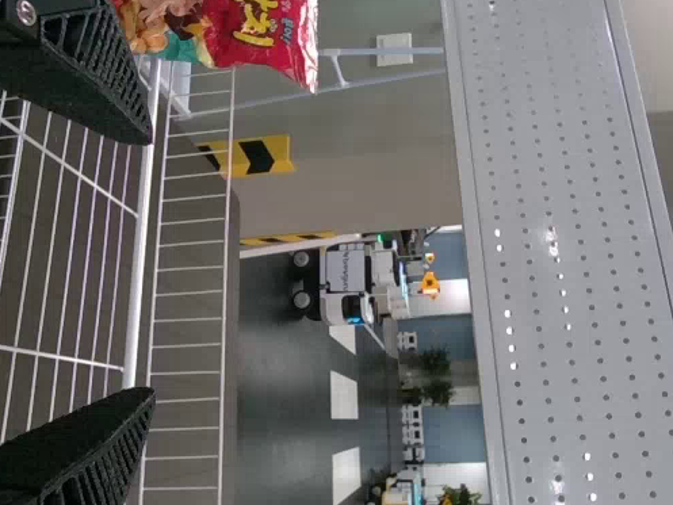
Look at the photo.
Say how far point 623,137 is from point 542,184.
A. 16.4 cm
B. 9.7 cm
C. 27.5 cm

B.

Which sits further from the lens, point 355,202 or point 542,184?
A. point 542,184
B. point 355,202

B.

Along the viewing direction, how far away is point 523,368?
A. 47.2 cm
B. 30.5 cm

A.

